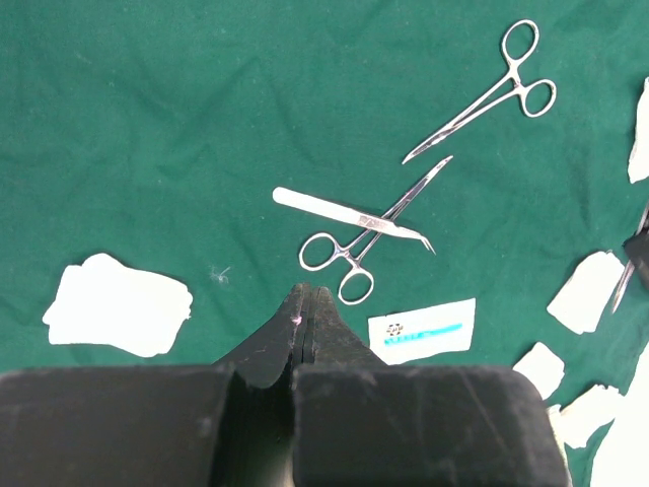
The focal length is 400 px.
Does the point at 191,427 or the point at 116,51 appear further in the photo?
the point at 116,51

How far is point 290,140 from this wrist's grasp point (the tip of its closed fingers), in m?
0.124

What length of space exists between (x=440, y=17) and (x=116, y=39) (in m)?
0.184

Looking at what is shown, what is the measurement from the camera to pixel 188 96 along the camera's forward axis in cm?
21.7

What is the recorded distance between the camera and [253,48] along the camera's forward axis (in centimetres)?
21.8

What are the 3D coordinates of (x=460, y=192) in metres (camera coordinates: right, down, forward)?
(0.096, -0.041, 0.286)

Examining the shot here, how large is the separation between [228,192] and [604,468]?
52.7 cm

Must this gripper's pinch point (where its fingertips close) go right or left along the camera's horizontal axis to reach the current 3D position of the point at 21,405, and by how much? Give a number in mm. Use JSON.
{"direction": "left", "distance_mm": 19}

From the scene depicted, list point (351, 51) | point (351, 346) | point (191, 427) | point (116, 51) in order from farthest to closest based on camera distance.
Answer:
point (351, 51), point (116, 51), point (351, 346), point (191, 427)

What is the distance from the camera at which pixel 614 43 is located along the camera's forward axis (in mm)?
278

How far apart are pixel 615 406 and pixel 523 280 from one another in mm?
200

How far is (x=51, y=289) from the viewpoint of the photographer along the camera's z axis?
230 millimetres

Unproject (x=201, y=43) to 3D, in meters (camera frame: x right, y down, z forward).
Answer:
(-0.067, -0.110, 0.210)

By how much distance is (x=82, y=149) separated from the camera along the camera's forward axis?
0.211m

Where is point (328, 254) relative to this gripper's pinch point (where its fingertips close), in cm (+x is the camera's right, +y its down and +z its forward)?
(0.6, -1.3, 12.4)

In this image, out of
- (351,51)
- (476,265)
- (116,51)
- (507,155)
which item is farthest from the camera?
(476,265)

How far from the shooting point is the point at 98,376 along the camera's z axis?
0.033m

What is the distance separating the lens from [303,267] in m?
0.271

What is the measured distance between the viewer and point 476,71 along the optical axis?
0.846 ft

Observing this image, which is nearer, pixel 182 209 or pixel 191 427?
pixel 191 427

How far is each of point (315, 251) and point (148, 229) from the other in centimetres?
10.5

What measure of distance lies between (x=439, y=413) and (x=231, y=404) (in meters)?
0.022

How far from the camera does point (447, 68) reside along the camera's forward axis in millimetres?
252

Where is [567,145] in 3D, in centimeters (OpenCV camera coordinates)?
(18.1, -7.8, 29.7)

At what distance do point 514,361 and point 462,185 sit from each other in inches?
7.12

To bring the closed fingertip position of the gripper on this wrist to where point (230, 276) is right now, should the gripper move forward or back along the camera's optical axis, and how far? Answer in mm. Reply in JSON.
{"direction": "forward", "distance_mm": 110}
